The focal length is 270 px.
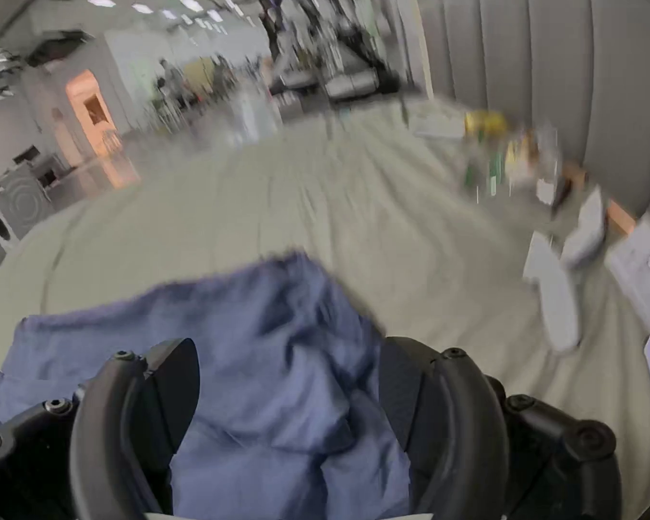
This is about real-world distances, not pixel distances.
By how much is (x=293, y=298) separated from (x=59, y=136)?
821.7cm

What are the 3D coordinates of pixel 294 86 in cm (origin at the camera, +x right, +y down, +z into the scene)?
(-36.6, -231.9, 314.2)

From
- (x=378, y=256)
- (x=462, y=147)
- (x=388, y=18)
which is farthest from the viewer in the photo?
(x=388, y=18)

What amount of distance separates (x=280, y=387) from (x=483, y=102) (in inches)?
29.98

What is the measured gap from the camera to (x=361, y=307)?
299mm

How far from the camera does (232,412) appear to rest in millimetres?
224

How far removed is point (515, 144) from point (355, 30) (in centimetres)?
227.5

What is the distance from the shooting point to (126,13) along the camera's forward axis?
137.06 inches

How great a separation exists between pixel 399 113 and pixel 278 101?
273.5 cm

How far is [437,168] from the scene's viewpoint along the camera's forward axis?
17.64 inches

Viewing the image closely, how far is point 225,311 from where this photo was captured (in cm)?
30.1

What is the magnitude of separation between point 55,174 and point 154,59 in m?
3.845

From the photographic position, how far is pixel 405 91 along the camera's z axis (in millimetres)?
2597

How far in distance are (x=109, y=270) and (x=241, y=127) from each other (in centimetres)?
322.4

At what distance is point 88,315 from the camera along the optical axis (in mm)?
323

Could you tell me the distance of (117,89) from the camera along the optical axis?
14.393ft

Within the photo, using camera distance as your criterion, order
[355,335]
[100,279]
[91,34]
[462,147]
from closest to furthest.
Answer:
[355,335] < [100,279] < [462,147] < [91,34]

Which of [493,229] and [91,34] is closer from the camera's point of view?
[493,229]

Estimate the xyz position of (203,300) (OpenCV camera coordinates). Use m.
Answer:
(-0.149, 0.053, 0.314)

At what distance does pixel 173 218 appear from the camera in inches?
20.72

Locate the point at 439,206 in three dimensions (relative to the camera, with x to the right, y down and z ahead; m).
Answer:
(0.172, -0.074, 0.381)

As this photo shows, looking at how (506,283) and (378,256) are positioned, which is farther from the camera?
(378,256)

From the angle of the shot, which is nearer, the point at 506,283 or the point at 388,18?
the point at 506,283
